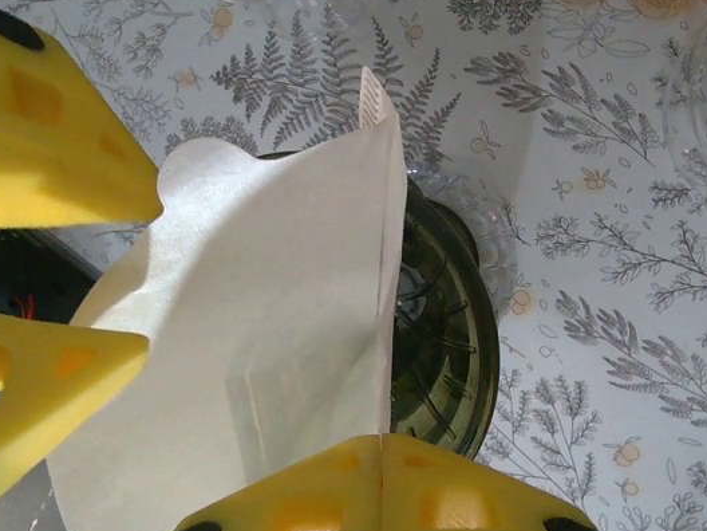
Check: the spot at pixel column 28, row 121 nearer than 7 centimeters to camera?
nope

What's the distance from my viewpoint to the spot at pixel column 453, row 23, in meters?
0.285

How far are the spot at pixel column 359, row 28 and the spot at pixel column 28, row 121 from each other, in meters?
0.245

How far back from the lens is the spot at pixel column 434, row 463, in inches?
3.1

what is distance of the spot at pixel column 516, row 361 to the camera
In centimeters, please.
29.1

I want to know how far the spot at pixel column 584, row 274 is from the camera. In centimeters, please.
27.5

